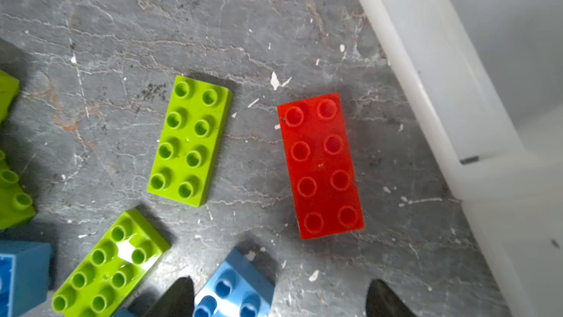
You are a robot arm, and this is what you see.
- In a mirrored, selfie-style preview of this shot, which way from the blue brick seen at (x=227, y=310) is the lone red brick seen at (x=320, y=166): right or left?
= left
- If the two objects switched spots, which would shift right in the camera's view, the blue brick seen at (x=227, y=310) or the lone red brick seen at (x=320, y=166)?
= the blue brick
